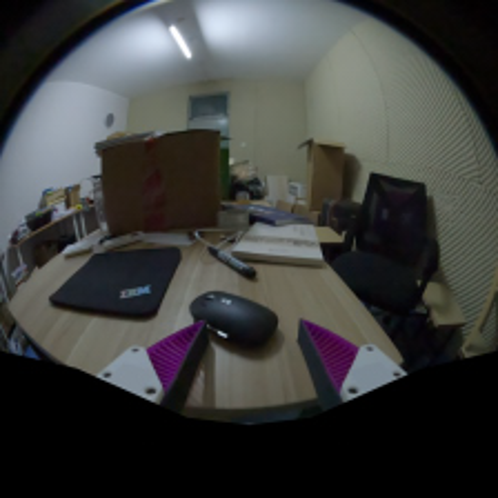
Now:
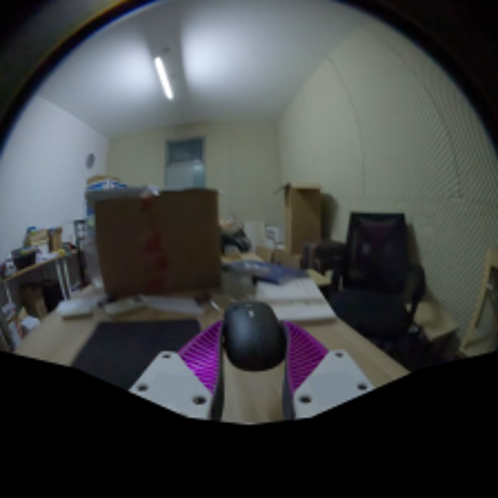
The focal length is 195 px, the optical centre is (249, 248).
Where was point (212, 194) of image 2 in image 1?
[214, 134]
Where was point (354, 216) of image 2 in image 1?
[373, 177]
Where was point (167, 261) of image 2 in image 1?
[167, 198]
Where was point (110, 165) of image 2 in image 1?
[130, 122]
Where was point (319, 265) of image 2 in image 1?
[336, 224]
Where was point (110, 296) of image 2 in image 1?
[111, 234]
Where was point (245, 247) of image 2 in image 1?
[258, 195]
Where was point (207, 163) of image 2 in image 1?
[231, 117]
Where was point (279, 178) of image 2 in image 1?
[304, 135]
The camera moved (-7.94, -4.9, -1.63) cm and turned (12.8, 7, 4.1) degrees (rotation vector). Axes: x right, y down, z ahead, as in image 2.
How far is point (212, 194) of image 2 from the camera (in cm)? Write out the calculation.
Match in image 1: (214, 134)
Lens distortion: too large to triangulate
Depth by eye ≈ 56.1 cm
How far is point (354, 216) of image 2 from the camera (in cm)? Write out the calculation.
Match in image 1: (373, 177)
Lens distortion: too large to triangulate
Depth by eye ≈ 125.6 cm
